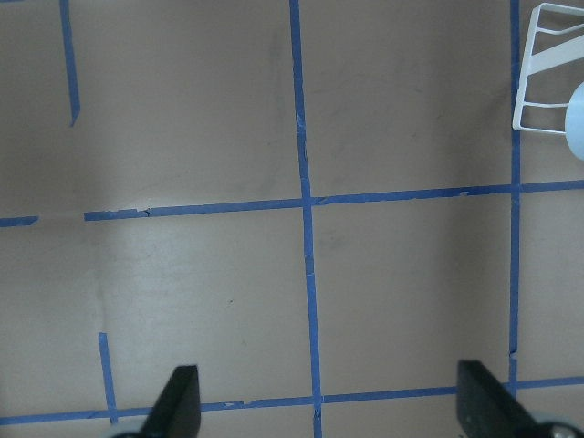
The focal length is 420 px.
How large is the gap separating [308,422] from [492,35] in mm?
491

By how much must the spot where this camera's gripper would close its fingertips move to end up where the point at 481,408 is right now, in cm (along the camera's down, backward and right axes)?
(-0.1, 3.4, 4.4)

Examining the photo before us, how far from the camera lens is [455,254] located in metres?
0.49

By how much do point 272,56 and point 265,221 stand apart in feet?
0.59

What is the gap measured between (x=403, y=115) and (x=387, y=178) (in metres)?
0.07

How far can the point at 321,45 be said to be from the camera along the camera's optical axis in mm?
457

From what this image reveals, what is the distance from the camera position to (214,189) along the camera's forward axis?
47.6cm

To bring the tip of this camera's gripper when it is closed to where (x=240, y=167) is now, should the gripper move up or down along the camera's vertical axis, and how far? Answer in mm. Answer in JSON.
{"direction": "up", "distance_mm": 115}

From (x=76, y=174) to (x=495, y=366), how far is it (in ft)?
1.76

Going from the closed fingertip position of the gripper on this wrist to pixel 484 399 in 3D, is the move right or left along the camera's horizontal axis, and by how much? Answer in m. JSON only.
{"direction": "right", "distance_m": 0.044}

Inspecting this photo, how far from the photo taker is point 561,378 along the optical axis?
1.689ft

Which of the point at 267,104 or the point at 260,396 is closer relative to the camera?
the point at 267,104

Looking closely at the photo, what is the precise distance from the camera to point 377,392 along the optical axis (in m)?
0.51

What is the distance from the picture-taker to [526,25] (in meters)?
0.46

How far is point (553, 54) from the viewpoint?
421 millimetres

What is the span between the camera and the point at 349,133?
47.0 cm

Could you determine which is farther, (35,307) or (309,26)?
(35,307)

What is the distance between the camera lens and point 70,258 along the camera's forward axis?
48.3 centimetres

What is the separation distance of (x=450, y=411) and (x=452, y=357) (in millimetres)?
69

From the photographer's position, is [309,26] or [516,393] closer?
[309,26]

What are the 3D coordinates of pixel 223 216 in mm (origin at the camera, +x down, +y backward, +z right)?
(-3, -480, -80)

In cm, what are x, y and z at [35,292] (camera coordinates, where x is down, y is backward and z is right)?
(8.5, -48.7, -29.8)

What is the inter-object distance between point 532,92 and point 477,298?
0.789ft

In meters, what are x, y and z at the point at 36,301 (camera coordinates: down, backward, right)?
(0.095, -0.489, -0.297)

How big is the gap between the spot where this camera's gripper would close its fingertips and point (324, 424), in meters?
0.41
